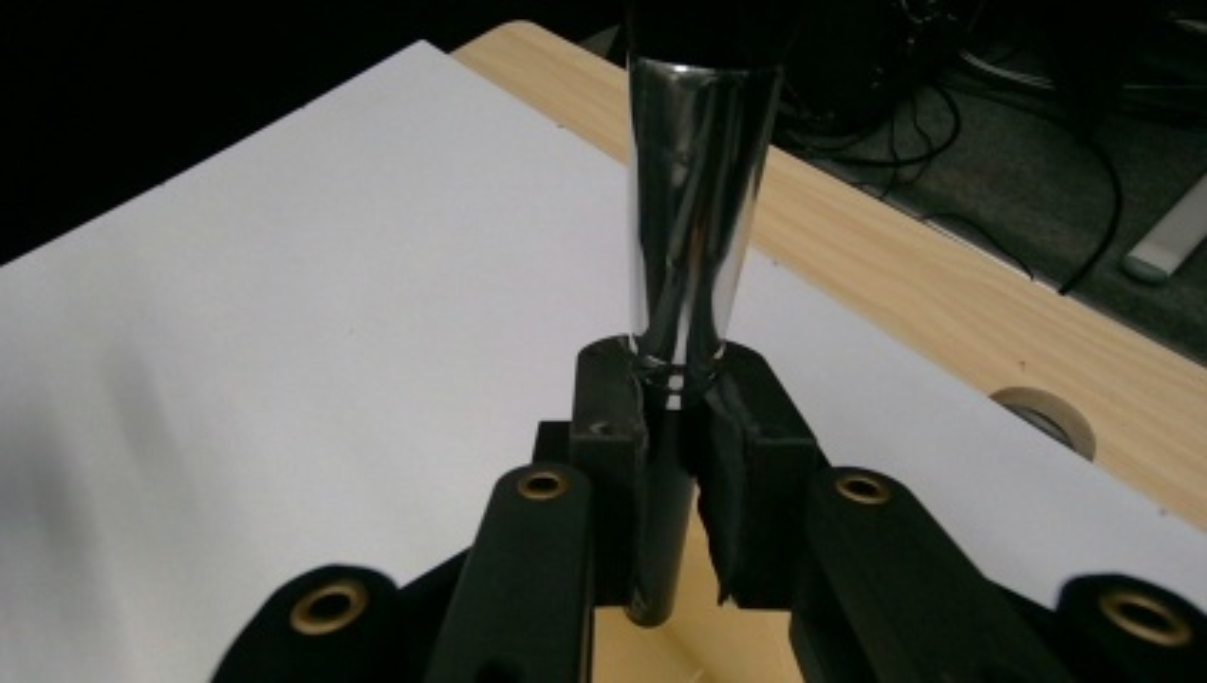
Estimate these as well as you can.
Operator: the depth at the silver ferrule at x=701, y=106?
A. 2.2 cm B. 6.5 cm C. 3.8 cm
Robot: B
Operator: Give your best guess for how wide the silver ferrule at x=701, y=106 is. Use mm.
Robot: 15 mm
